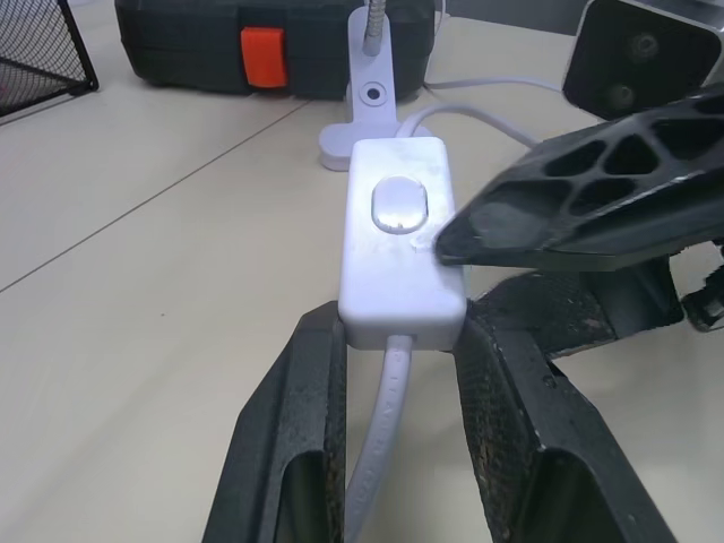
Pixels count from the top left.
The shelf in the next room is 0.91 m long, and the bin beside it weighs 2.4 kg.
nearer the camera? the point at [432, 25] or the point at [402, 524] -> The point at [402, 524]
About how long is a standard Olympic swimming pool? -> 50 metres
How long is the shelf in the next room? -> 0.91 m
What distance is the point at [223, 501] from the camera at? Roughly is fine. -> 6 centimeters
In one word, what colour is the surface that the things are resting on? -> Beige
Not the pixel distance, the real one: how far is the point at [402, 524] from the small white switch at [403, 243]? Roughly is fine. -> 9 centimeters
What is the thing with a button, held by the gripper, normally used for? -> It is used to turn an electrical device on or off.
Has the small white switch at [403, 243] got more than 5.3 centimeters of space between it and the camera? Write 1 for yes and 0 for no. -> 1
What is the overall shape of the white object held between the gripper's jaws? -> A rounded rectangular box
